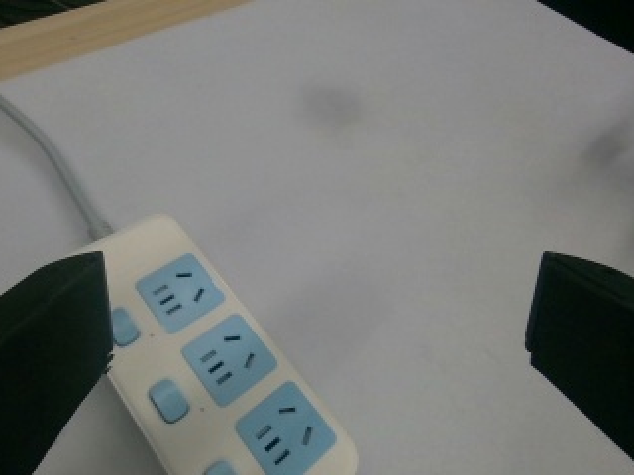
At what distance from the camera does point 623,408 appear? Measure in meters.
Approx. 0.066m.
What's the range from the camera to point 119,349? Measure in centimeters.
Approx. 18.9cm.
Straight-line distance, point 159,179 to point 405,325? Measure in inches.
Approx. 7.3in.
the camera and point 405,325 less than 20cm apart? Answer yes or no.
No.
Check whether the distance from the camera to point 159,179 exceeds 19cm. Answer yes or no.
Yes.
